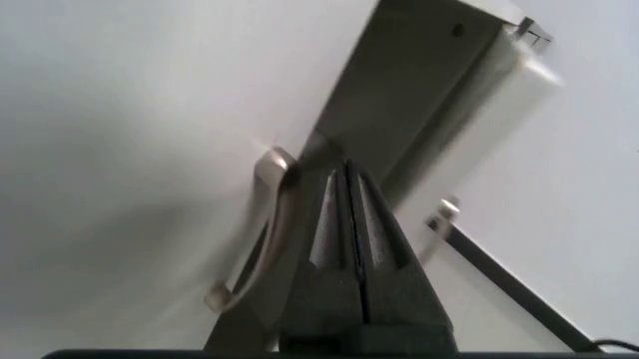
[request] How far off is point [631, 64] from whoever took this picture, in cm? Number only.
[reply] 57.0
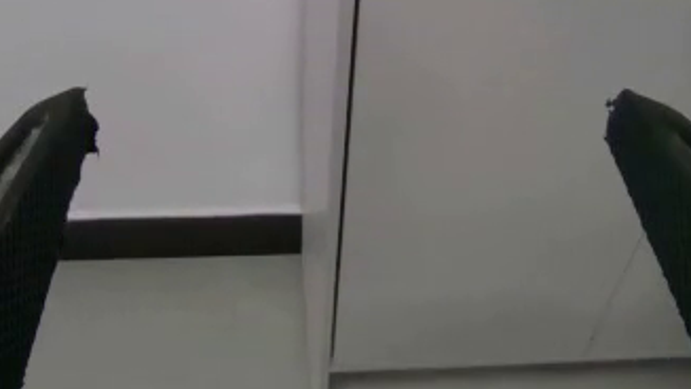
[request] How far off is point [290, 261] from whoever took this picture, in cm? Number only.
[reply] 78.0
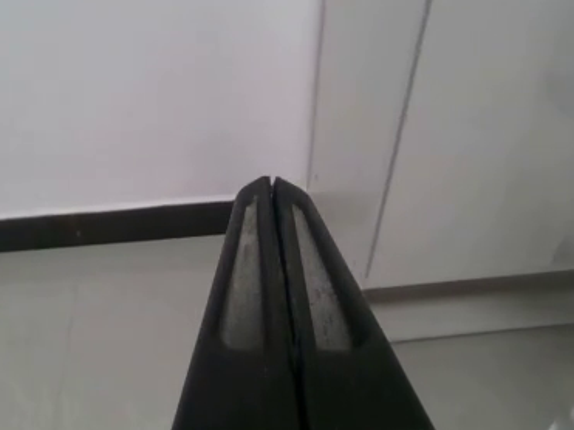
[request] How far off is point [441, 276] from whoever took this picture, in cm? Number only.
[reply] 58.5
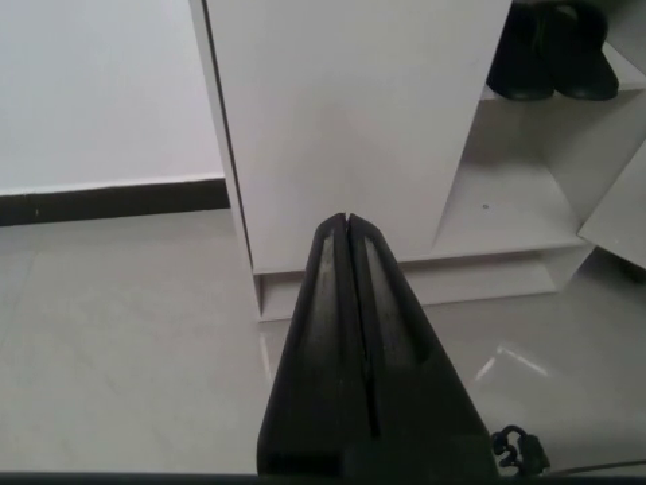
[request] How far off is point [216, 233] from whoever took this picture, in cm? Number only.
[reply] 67.4
